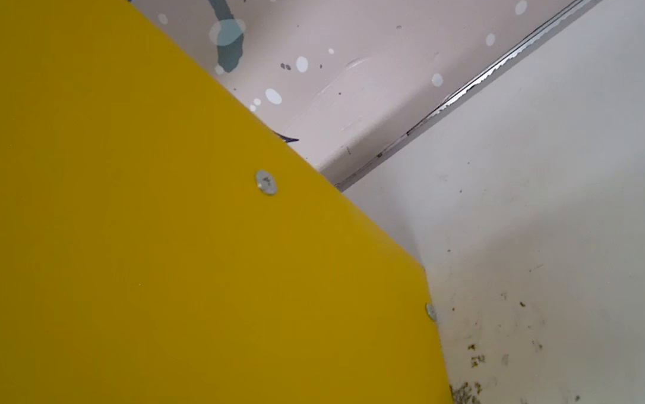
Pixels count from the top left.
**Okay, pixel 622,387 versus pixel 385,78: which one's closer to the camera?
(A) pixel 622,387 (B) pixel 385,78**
(A) pixel 622,387

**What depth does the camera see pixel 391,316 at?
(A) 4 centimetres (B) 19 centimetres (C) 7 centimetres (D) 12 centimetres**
(B) 19 centimetres

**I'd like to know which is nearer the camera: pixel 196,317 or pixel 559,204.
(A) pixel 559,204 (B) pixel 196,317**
(B) pixel 196,317

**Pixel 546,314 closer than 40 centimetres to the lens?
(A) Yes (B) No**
(A) Yes

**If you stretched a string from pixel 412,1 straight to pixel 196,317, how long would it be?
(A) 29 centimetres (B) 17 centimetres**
(A) 29 centimetres

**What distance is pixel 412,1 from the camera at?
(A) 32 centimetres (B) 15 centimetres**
(A) 32 centimetres

